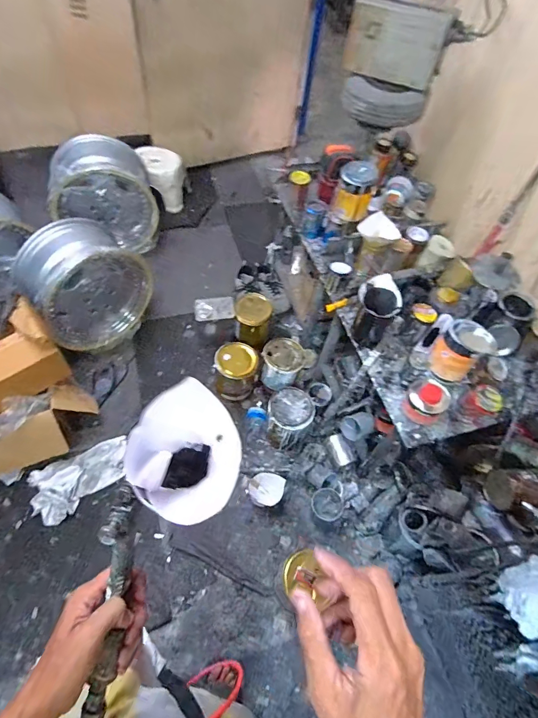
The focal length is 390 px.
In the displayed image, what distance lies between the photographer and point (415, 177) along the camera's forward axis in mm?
1433

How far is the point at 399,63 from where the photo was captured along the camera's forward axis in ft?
3.476

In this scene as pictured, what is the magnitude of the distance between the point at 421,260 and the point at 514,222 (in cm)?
25.5

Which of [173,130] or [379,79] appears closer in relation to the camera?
[379,79]

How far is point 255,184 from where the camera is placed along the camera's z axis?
227.2 cm

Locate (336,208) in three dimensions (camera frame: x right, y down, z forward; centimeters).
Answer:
(20.8, -46.4, 122.8)

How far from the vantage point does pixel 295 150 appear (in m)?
2.545

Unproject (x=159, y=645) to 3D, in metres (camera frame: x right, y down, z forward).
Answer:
(-0.322, 0.845, 1.127)

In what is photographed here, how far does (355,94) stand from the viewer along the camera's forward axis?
3.714ft

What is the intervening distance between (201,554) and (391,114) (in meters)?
1.454

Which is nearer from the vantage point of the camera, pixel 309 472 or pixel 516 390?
pixel 516 390

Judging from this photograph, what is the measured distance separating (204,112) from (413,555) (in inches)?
92.56

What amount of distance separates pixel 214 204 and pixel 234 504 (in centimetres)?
165.4

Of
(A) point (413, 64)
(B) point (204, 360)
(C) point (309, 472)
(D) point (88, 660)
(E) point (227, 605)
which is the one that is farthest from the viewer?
(B) point (204, 360)

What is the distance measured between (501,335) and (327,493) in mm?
712

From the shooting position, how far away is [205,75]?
205.2 cm

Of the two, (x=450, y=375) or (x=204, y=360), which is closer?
(x=450, y=375)

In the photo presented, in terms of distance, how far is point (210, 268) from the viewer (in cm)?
191.0

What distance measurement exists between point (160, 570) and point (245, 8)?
245.0 cm

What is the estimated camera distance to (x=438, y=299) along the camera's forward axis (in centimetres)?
113.1

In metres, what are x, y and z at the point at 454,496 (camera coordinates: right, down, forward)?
(0.520, 0.390, 1.114)

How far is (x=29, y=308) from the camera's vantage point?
1.240m

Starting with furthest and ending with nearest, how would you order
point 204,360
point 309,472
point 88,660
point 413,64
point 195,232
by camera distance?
point 195,232 > point 204,360 > point 309,472 > point 413,64 > point 88,660
